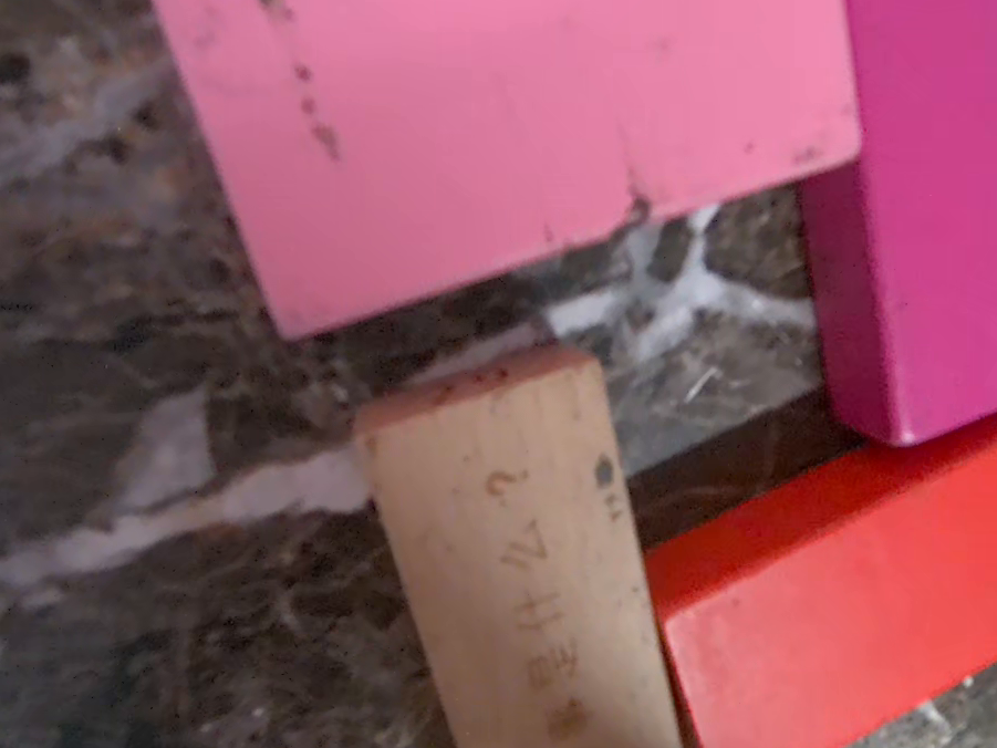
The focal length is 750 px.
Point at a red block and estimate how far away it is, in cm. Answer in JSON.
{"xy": [873, 601], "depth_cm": 9.2}
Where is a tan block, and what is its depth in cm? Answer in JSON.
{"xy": [529, 647], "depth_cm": 8.1}
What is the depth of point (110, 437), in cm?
7.7
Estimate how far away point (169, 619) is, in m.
0.08
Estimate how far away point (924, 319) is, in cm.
8.4
